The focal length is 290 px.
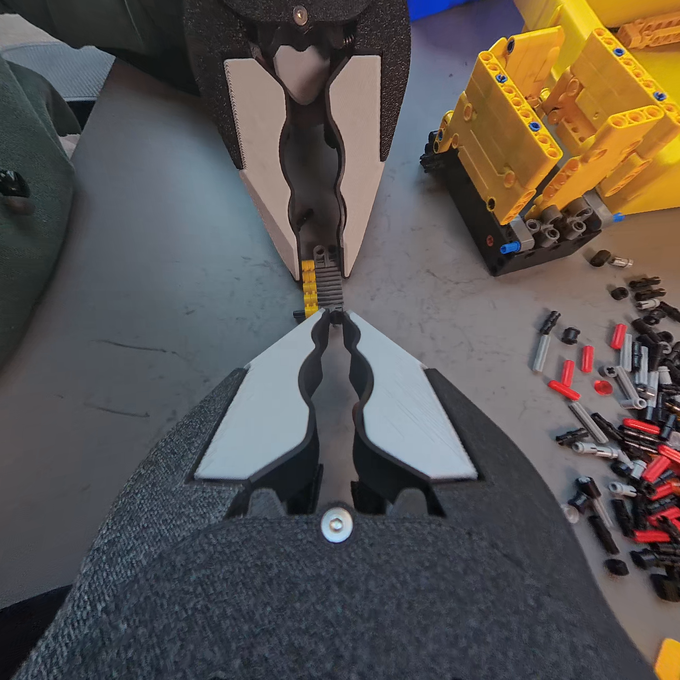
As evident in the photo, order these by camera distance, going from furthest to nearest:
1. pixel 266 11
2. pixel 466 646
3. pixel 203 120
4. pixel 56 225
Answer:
pixel 203 120
pixel 56 225
pixel 266 11
pixel 466 646

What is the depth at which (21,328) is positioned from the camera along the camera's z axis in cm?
17.0

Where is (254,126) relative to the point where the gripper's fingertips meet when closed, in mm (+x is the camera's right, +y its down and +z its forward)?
(-40, -86, -19)

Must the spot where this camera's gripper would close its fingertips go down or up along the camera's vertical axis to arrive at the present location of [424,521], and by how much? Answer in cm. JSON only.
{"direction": "down", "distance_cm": 4.8}

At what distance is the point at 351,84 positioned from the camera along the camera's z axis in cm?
13.1

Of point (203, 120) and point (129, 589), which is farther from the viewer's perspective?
point (203, 120)

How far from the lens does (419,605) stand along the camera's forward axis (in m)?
0.042

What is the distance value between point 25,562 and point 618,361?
0.333 meters

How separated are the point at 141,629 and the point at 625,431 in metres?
0.214

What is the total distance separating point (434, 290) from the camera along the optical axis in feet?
0.598

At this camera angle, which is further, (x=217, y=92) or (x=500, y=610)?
(x=217, y=92)

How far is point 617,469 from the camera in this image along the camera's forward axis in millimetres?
149

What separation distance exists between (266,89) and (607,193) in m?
0.188

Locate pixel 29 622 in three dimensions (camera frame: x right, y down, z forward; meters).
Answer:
(-0.132, 0.120, 0.121)

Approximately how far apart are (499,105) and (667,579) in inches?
9.25

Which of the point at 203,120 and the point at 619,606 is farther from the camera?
the point at 203,120

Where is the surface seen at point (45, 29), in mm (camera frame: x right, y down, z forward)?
(-231, -243, 224)

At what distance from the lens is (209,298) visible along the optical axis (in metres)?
0.179

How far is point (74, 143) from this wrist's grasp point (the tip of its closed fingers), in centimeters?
26.4

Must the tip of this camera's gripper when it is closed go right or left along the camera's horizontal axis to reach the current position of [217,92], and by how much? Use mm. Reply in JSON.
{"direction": "left", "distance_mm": 54}

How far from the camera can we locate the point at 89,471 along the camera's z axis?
15.0cm

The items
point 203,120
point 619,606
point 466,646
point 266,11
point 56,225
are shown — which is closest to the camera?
point 466,646

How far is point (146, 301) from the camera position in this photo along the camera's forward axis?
0.178 m

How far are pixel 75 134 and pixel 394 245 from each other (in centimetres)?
30.2

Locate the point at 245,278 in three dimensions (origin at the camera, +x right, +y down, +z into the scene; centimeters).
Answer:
(-6.1, -4.0, 18.4)

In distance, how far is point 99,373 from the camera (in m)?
0.165

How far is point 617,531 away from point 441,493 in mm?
159
